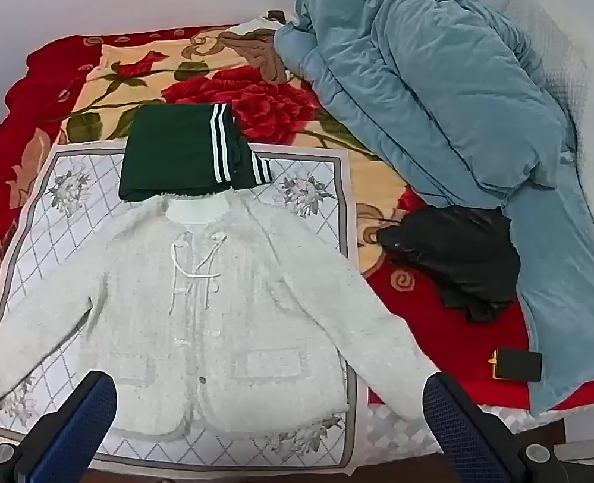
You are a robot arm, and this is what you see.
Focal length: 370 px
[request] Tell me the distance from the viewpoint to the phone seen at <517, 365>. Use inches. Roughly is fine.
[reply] roughly 30 inches
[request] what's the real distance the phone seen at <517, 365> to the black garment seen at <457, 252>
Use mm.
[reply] roughly 320 millimeters
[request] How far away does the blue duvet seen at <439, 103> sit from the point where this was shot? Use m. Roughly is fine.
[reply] roughly 0.88 meters
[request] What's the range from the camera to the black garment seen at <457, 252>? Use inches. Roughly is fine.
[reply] roughly 34 inches
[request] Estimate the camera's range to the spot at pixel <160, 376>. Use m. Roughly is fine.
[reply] roughly 0.65 meters
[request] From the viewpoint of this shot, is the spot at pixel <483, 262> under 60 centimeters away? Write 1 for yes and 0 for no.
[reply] 0
